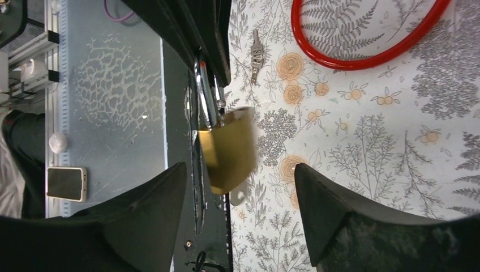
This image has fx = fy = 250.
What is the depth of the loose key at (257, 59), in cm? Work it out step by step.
Real size ≈ 7.2 cm
Edges: (257, 29), (257, 76)
Size in the image = 76 - 29 = 47 px
Distance = focal length × real size / size in the image = 250 × 7.2 / 47 = 38.3 cm
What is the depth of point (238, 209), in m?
0.383
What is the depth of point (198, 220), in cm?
41.7
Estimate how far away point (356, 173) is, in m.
0.305
